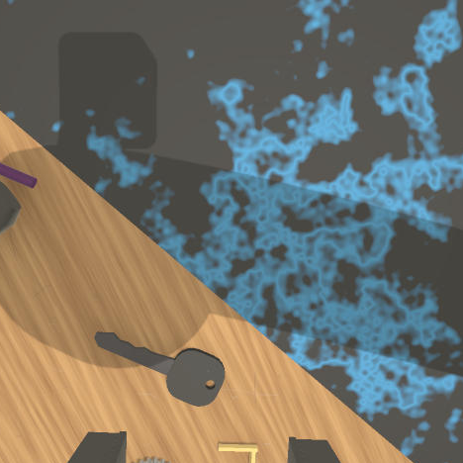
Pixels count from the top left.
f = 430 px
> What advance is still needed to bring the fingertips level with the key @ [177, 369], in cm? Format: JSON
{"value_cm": 8.1}
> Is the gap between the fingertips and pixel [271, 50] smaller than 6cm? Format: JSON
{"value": false}
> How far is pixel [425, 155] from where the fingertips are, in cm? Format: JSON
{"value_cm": 13.8}
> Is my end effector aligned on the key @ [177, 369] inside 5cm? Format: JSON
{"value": true}
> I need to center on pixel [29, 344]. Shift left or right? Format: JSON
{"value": "left"}
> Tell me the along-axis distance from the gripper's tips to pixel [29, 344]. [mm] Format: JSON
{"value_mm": 83}
